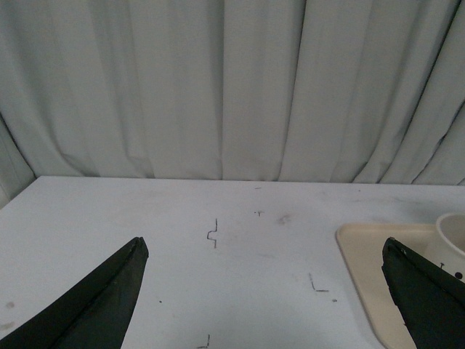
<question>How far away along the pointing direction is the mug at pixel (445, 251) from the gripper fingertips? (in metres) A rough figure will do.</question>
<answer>0.17 m</answer>
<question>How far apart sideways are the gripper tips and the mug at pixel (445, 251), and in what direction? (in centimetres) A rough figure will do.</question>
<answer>Right 24 cm</answer>
